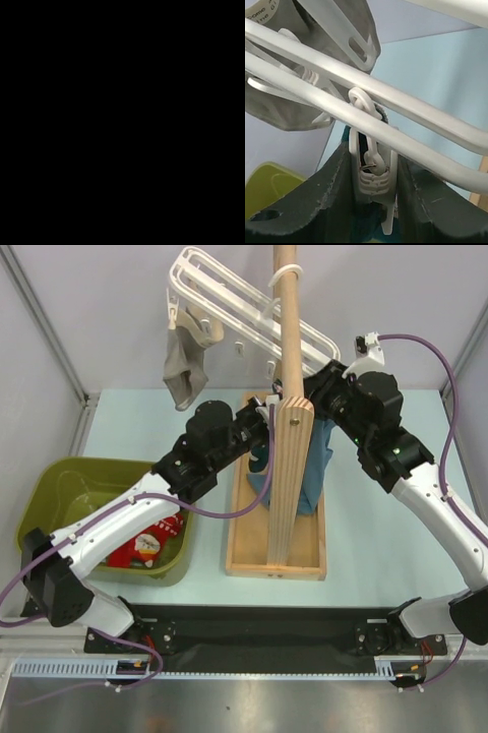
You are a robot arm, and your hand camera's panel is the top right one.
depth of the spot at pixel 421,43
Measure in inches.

~32.2 in.

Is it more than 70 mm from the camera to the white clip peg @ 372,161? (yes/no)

Yes.

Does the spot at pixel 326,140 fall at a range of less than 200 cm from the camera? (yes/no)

Yes.

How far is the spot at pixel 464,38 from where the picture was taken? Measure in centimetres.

~72.7 cm.

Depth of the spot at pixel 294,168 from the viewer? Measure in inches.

~33.5 in.

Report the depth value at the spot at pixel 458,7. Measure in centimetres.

~9.8 cm.

